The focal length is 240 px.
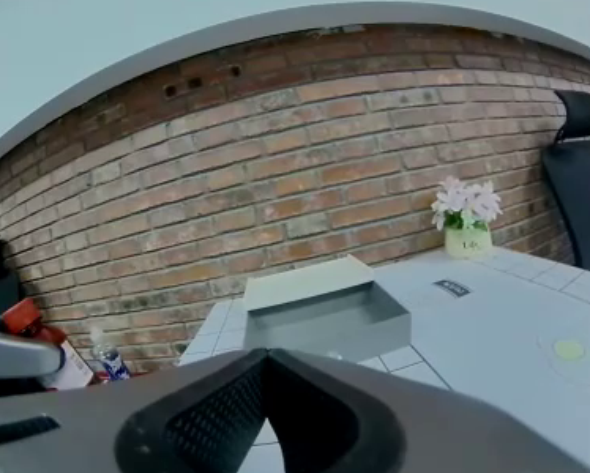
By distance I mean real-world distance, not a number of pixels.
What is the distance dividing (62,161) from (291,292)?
2.782ft

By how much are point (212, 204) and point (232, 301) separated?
277 millimetres

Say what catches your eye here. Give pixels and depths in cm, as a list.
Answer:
- grey box (330, 339): 30.0 cm

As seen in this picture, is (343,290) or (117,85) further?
(117,85)

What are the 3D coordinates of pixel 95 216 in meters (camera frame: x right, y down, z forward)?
(-0.619, -0.064, 0.593)

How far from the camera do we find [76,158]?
0.560 meters

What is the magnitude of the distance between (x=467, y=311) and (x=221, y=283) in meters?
0.580

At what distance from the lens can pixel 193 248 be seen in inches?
24.73

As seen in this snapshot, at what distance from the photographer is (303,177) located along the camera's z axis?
62.5cm

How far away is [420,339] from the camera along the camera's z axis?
1.084ft

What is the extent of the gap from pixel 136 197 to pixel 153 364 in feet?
1.865

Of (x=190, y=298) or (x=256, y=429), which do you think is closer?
(x=256, y=429)

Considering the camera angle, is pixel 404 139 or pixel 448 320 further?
pixel 404 139

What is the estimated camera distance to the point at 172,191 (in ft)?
1.978

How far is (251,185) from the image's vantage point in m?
0.617

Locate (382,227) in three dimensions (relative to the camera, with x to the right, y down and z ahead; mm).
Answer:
(245, -24, 658)

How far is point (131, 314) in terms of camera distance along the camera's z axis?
64.3cm

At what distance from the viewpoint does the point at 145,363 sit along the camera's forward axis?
2.200 feet
